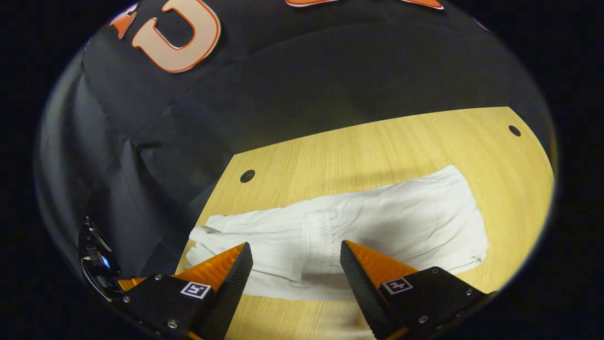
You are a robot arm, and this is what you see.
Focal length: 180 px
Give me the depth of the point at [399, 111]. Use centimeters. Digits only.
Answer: 40
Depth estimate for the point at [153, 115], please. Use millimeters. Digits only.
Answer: 392
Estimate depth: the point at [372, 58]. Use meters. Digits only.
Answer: 0.28
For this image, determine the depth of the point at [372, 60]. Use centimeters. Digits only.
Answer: 29
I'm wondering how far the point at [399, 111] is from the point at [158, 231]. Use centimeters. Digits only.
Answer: 122
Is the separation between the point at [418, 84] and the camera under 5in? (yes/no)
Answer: no
